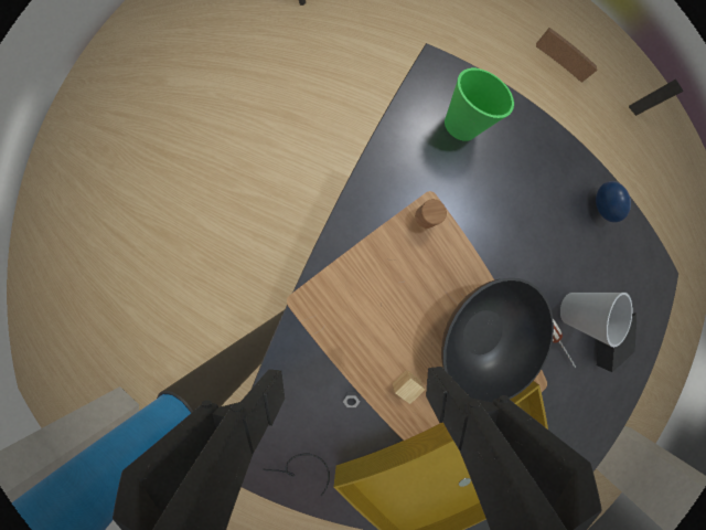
**Estimate the distance from the camera to pixel 163,219. Roughly is fine.**
108 centimeters.

**Would the bowl at 498,339 be farther from the viewpoint than pixel 124,306?**
No.

**For my depth test, please say which of the tray at 421,481 and the ball at 613,201 is the farther object.**
The tray.

**Straight-line distance, the ball at 613,201 to the cylinder at 430,213? Roughly is fine.**
33 centimeters.

**How far into the scene is pixel 511,392, counting from the camera? Roughly is fine.**
26 centimeters.

**Now find how far the cube at 408,387 is from the cup at 482,96. Roughly is fine.**
38 centimeters.

**Say the depth of the cube at 408,387. Roughly is fine.**
29 centimeters.

**does pixel 152,76 sit closer to the lens than the cylinder at 430,213 does**
No.

